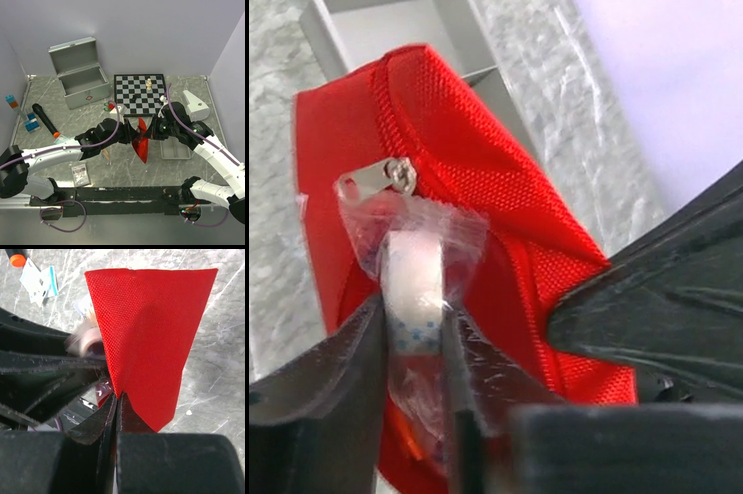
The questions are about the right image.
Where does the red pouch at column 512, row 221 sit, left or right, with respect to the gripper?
Right, that's it.
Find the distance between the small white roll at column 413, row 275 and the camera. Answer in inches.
Depth: 5 inches.
